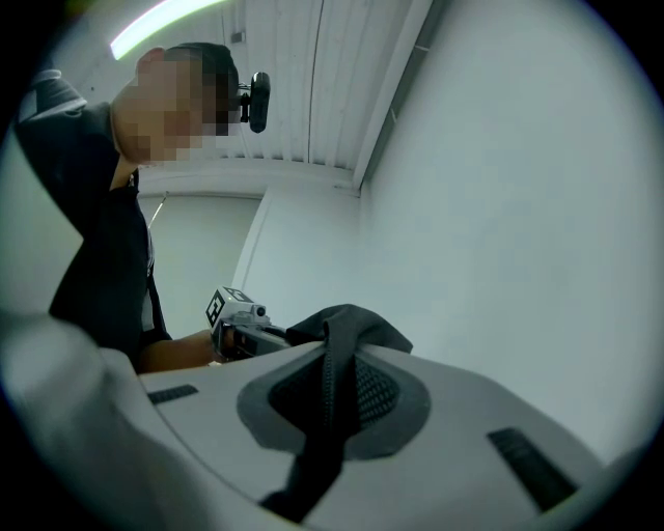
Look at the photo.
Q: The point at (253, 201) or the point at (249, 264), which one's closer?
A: The point at (249, 264) is in front.
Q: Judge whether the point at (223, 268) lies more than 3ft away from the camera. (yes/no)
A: yes
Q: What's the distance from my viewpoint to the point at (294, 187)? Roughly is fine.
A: 5ft or so.
